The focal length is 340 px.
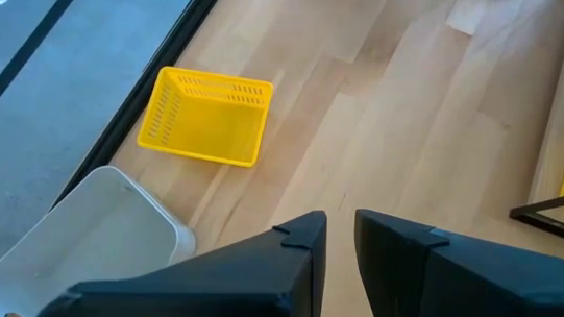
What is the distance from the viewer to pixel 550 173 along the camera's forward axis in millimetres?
393

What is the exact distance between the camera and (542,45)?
1.576ft

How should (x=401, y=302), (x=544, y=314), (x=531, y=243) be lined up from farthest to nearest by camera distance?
(x=531, y=243)
(x=401, y=302)
(x=544, y=314)

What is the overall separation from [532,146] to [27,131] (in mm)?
1598

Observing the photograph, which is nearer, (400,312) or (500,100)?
(400,312)

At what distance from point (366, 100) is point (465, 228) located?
21.6 centimetres

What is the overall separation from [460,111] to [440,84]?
4.7 cm

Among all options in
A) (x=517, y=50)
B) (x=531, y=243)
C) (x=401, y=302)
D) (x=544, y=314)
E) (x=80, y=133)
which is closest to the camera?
(x=544, y=314)

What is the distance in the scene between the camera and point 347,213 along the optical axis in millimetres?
429

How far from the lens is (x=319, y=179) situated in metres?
0.45

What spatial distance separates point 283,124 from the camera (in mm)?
474

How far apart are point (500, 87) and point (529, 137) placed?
8.2 centimetres

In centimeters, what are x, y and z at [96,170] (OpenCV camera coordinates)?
(-20.8, 1.4, 39.2)

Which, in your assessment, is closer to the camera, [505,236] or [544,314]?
[544,314]

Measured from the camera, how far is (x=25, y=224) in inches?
48.55

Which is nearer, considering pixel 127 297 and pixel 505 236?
pixel 127 297

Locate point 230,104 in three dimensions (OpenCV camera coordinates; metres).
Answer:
(-0.071, -0.076, 0.487)

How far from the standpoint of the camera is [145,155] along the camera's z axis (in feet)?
1.56

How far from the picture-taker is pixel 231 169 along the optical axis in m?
0.46

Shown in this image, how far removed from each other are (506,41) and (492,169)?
0.21 m

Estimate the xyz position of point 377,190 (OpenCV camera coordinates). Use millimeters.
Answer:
(126, 42, 434)

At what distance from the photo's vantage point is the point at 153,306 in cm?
3.5

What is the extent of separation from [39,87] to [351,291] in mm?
1518
